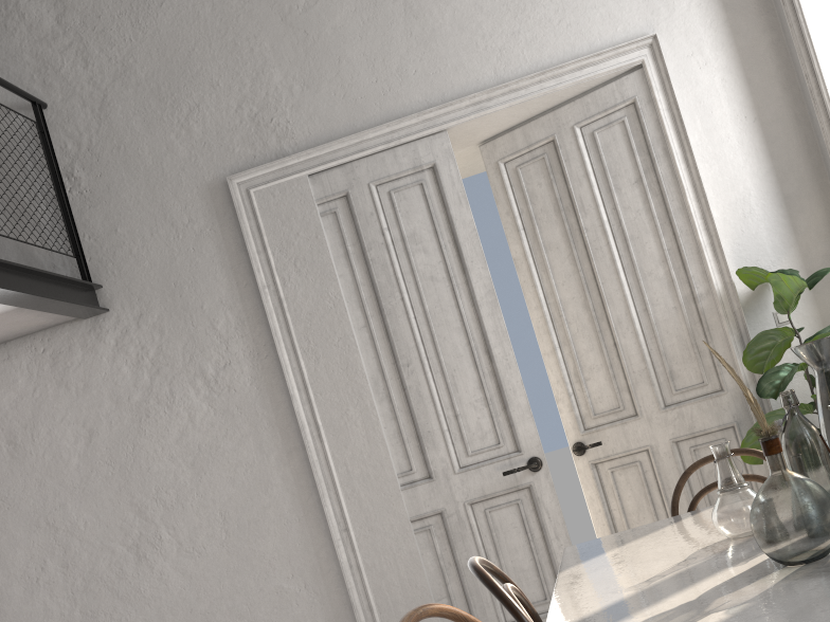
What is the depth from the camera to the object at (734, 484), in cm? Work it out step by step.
Opposite edges: (727, 441), (730, 538)
Physical size parallel to the image plane ≈ 22.4 cm
Apparent size = √((730 − 727)² + (538 − 441)²) = 97 px
Focal length ≈ 940 px
Depth = focal length × physical size / apparent size = 940 × 22.4 / 97 = 217.1 cm
